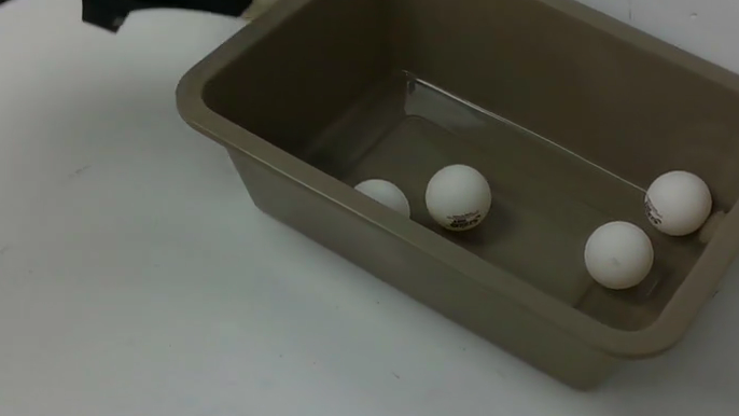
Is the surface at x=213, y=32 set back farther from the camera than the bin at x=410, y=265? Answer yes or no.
yes
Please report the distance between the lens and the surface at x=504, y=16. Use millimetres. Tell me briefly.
The z-distance from the camera to the surface at x=504, y=16 is 638mm.
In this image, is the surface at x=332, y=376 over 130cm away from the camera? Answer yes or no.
no
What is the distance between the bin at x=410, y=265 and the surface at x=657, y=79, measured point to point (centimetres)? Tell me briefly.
The 3D distance between the bin at x=410, y=265 and the surface at x=657, y=79 comes to 19.8cm.
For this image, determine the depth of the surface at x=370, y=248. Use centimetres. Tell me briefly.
The depth of the surface at x=370, y=248 is 55.2cm.
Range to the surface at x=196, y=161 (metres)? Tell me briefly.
The surface at x=196, y=161 is at a depth of 0.659m.
